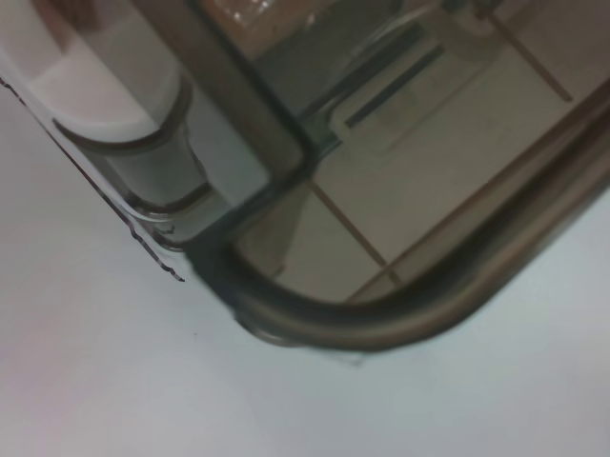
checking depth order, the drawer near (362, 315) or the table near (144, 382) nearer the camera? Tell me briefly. Looks like the drawer.
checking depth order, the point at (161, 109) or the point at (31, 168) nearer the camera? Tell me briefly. Looks like the point at (161, 109).
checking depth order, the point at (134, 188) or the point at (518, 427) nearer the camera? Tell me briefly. Looks like the point at (134, 188).
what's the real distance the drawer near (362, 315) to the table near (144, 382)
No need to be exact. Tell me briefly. Roughly 265 mm in a straight line.
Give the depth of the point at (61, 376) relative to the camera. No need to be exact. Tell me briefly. The point at (61, 376) sits about 296 mm away.
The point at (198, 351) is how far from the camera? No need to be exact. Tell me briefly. Estimated at 298 mm.
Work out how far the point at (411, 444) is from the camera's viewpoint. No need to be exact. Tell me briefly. I'd say 297 mm.
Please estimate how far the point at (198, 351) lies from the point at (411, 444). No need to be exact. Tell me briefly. About 117 mm, straight-line.
